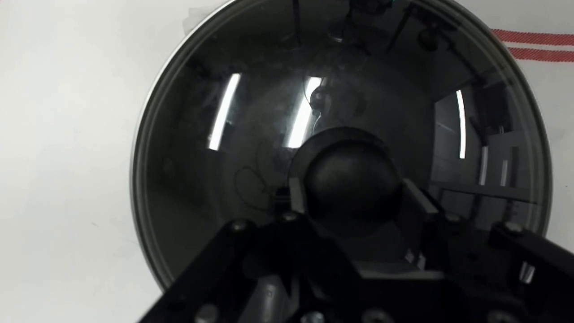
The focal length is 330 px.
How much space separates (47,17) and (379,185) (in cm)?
35.8

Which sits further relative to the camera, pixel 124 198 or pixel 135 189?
pixel 124 198

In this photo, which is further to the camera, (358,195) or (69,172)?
(69,172)

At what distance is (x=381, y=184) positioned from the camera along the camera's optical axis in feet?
0.510

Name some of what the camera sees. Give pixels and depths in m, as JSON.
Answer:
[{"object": "black knob", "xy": [352, 171], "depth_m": 0.155}]

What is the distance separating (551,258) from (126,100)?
0.336 m

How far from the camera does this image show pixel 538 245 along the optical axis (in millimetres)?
110

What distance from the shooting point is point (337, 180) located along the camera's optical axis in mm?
155

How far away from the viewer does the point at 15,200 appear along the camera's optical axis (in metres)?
0.325

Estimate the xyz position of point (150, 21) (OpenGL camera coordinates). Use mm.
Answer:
(-133, 137, -318)

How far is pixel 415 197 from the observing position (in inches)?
5.73

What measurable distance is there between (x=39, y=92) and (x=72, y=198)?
10.9 centimetres

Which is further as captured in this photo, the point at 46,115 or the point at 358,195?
the point at 46,115

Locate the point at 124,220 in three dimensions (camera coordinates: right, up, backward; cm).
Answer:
(-16.0, -5.6, -32.1)

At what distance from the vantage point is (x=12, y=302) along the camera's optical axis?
0.327m

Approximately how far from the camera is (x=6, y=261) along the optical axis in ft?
1.070

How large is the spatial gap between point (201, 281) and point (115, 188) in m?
0.271

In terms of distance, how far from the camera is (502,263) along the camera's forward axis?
0.115m
